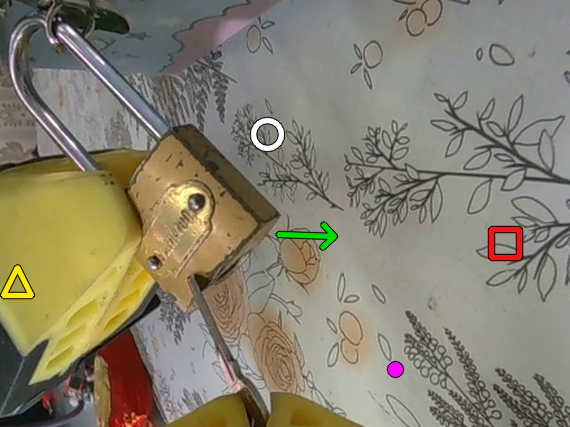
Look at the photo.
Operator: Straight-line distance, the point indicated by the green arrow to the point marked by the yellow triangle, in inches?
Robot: 2.9
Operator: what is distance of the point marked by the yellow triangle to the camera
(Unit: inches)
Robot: 3.9
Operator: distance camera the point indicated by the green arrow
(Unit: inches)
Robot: 5.1
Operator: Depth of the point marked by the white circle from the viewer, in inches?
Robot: 5.9
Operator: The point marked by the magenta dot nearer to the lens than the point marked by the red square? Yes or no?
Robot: no
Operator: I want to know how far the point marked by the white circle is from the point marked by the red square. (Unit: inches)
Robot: 3.1
